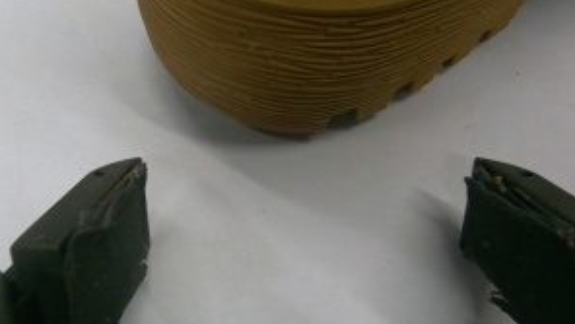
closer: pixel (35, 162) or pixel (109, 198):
Pixel (109, 198).
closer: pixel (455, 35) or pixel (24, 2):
Pixel (455, 35).
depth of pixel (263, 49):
0.09 m.
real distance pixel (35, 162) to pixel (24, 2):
0.07 m.
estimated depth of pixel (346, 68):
0.09 m.
